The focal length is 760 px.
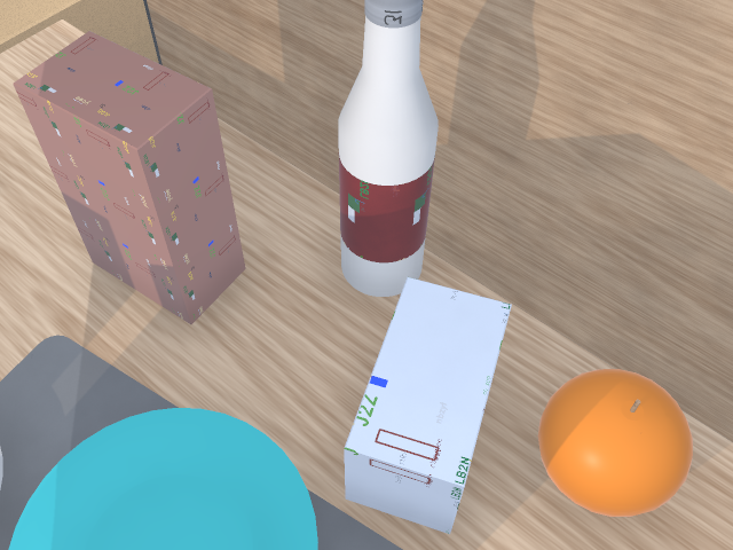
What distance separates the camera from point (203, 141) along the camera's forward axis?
44.2 cm

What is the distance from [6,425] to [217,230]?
0.609 feet

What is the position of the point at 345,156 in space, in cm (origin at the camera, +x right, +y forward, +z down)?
(-1.3, 45.6, -7.1)

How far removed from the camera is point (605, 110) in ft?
1.727

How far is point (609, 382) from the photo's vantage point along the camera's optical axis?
426mm

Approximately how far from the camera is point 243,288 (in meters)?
0.550

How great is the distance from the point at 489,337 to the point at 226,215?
19.1cm

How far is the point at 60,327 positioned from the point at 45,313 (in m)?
0.018

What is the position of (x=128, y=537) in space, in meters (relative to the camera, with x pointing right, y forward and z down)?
(-0.138, 0.435, 0.153)

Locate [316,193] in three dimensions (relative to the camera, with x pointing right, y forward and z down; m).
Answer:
(-0.040, 0.608, -0.066)

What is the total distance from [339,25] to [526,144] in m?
0.194

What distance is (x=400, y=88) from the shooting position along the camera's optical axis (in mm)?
416

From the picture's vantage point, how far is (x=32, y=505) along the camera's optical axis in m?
0.431

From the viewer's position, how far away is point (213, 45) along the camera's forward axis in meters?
0.802

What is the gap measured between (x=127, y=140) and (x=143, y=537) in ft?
0.748

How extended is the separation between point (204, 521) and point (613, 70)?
15.10 inches

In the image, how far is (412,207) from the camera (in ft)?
1.571

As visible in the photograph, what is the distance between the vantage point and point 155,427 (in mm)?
465
